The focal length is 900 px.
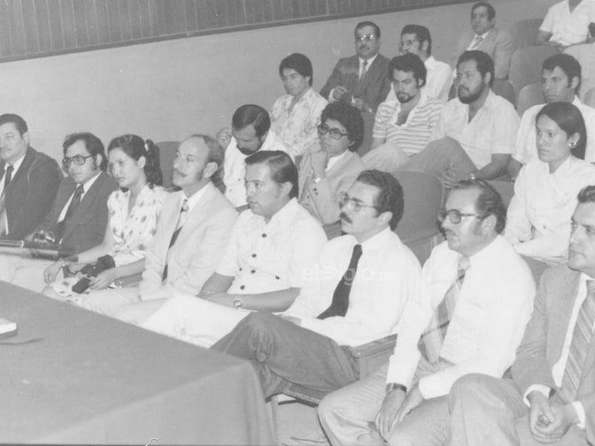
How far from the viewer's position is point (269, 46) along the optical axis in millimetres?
6590

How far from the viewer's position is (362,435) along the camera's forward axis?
285 centimetres

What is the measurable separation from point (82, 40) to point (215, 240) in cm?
232

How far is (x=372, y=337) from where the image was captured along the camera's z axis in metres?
3.12

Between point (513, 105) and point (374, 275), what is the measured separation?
2.61 metres

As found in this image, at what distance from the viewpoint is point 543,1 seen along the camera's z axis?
8.34 m

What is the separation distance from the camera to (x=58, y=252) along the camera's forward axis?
4.36 metres

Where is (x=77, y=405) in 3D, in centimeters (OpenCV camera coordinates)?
(-49, 41, 201)

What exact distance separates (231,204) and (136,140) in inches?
26.5

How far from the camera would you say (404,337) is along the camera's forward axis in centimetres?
293

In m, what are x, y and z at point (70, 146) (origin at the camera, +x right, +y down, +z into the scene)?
(-1.20, -0.41, 4.75)

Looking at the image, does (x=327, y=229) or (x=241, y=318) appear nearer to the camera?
(x=241, y=318)

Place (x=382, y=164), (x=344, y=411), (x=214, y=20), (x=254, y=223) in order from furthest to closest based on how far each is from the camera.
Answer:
1. (x=214, y=20)
2. (x=382, y=164)
3. (x=254, y=223)
4. (x=344, y=411)

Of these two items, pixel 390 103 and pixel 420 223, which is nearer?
pixel 420 223

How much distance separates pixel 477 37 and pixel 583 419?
17.2 ft

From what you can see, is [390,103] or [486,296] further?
[390,103]

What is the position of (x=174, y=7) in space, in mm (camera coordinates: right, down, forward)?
(-829, -1446, 6020)

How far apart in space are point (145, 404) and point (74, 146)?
2961 mm

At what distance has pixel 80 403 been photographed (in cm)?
202

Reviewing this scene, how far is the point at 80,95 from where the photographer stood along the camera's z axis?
574 cm

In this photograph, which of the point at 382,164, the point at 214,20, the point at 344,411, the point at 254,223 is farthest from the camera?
the point at 214,20

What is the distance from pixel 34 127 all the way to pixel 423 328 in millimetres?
3449

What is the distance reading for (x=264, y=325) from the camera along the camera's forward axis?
2.99 meters
